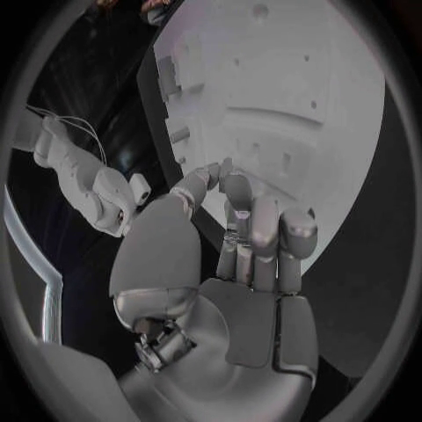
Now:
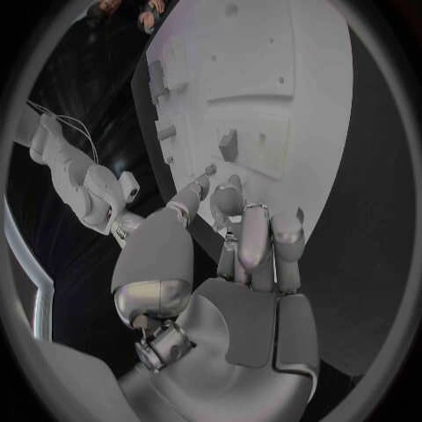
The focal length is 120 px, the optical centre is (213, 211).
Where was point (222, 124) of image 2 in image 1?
[244, 135]
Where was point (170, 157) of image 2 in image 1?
[182, 158]
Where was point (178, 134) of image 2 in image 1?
[192, 137]
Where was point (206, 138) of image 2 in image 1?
[223, 145]
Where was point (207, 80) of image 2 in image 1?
[228, 85]
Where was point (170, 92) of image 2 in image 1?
[182, 91]
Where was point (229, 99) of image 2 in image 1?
[251, 109]
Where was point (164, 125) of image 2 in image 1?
[177, 127]
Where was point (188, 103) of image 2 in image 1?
[204, 105]
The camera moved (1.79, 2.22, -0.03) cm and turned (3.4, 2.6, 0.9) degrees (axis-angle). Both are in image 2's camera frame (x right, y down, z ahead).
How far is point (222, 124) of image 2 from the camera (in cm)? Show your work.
Same point in image 1: (244, 135)
Lens distortion: too large to triangulate
Depth ~ 13.7 cm
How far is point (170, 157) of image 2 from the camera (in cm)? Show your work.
Same point in image 1: (182, 158)
Lens distortion: too large to triangulate
Depth ~ 27.5 cm
